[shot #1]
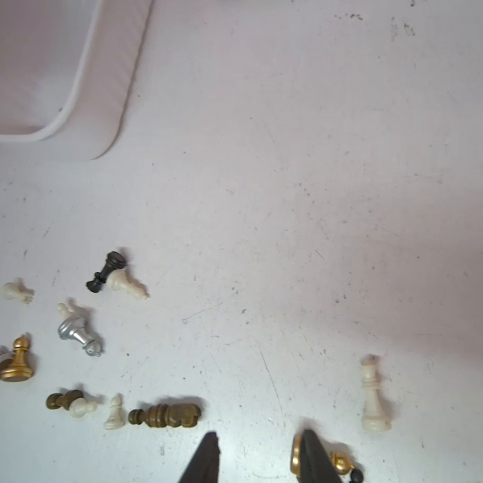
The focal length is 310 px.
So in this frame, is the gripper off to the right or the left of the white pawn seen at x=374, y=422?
left
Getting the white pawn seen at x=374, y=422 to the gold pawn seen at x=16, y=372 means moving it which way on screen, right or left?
left
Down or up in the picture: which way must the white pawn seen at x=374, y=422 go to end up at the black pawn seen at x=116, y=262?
up
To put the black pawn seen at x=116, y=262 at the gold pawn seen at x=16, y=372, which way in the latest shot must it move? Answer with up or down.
down
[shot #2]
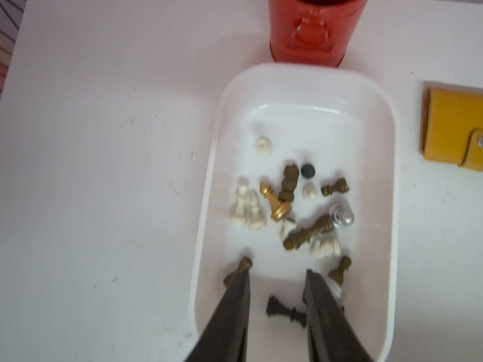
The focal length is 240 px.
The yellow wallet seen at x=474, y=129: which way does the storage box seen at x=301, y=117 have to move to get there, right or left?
right
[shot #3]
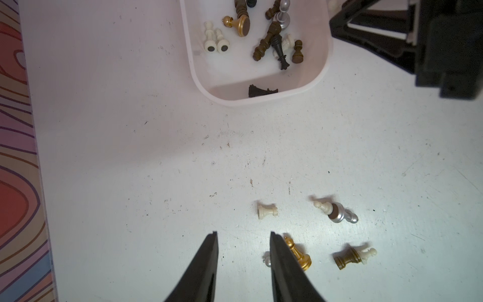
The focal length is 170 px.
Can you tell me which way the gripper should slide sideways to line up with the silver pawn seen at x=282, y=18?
right
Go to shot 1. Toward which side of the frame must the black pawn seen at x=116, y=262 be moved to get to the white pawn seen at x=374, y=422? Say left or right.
right
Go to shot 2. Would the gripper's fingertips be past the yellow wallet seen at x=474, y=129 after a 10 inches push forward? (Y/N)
Y
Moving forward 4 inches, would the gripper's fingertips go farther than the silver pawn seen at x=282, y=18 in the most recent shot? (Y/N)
N
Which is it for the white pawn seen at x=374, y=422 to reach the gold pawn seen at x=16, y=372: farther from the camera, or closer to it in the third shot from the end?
farther
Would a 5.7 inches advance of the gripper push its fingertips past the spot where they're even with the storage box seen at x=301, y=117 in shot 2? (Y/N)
N
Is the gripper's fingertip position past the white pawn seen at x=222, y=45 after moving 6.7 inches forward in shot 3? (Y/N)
N
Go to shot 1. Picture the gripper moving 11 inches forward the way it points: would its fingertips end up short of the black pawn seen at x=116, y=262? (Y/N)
N
